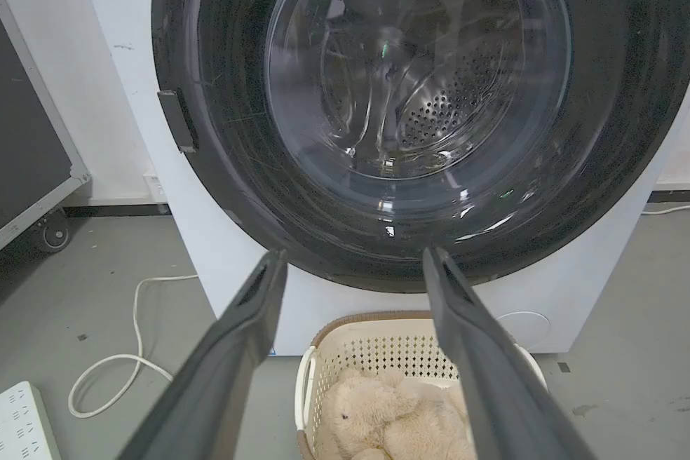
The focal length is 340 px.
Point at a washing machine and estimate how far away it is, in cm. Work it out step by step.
Location: (397, 123)
Edge pixels: (158, 174), (658, 174)
Apparent size = 658 - 158 = 500 px
Physical size ≈ 59.0 cm
Distance from the camera = focal length · physical size / apparent size = 340 · 59.0 / 500 = 40.1 cm
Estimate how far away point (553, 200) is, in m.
0.369
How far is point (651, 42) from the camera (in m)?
0.276
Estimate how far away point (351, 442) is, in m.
0.439
